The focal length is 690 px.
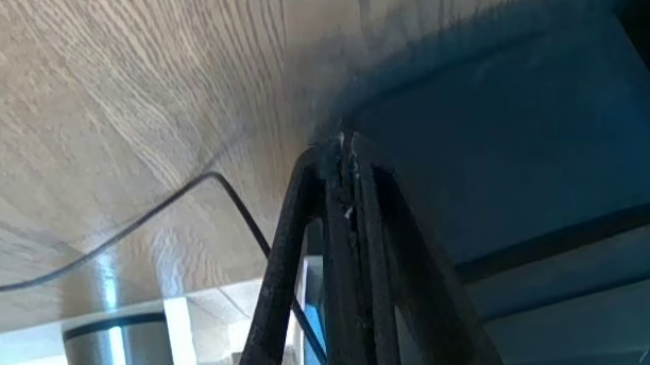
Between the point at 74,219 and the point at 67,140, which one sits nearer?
the point at 67,140

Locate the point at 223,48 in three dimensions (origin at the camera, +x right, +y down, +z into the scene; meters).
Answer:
(-0.061, -0.082, 0.423)

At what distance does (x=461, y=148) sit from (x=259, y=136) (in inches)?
8.47

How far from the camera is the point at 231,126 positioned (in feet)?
1.76

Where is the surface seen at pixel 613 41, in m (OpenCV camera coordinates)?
(0.155, -0.075, 0.382)

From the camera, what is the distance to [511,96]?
1.295 feet

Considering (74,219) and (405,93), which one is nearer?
(405,93)

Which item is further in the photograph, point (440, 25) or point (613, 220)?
point (440, 25)

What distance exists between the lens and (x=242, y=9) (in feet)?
1.27

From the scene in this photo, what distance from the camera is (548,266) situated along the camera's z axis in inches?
12.57

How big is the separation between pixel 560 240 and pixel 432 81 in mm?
143

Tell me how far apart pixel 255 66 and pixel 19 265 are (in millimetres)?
451

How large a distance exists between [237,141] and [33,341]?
864mm

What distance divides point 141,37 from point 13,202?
0.860 ft

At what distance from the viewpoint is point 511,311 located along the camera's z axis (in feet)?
1.08

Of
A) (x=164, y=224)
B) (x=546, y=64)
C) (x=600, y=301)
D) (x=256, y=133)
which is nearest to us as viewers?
(x=600, y=301)

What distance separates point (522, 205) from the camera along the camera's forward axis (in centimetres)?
36.2

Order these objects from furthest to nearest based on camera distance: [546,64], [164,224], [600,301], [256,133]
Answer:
1. [164,224]
2. [256,133]
3. [546,64]
4. [600,301]

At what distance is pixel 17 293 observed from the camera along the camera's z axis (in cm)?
86.5

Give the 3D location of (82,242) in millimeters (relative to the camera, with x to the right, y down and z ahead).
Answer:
(-257, 64, 725)

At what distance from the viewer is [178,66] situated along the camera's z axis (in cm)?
42.8

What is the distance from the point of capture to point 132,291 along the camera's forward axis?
39.23 inches

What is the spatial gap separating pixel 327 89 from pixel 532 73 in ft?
0.55
